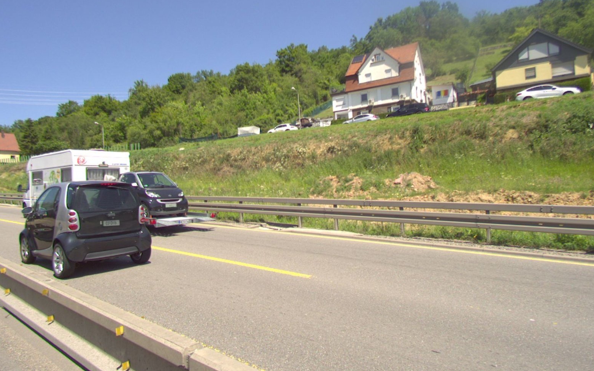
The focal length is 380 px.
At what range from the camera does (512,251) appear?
7788mm

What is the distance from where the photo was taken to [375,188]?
66.2ft

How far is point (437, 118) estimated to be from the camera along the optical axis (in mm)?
34635

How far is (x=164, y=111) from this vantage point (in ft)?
235

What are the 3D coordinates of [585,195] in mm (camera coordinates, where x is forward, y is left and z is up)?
(12529, -8999, -315)

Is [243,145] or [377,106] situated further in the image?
[377,106]

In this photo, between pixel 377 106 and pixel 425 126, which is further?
pixel 377 106

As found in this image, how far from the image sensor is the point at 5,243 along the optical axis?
9.55 m

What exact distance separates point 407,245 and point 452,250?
0.96 metres

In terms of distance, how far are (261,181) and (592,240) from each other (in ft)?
88.6

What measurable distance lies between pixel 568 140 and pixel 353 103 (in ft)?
125

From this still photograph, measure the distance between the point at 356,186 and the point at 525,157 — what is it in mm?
10365

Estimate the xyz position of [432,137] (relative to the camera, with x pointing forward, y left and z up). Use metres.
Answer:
(30.18, -10.42, 3.68)

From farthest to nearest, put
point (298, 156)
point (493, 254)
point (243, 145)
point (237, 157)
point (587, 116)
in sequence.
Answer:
point (243, 145) → point (237, 157) → point (298, 156) → point (587, 116) → point (493, 254)

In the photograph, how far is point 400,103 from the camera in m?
55.3

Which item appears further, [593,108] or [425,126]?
[425,126]

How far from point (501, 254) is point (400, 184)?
11806 millimetres

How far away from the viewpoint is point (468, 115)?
33.2 metres

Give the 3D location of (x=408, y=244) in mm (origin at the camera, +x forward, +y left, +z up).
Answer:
(8870, -2518, -1306)

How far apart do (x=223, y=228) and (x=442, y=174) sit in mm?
17429

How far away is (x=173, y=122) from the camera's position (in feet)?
227

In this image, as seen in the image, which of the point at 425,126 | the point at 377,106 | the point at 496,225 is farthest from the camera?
the point at 377,106

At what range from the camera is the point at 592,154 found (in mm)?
21868
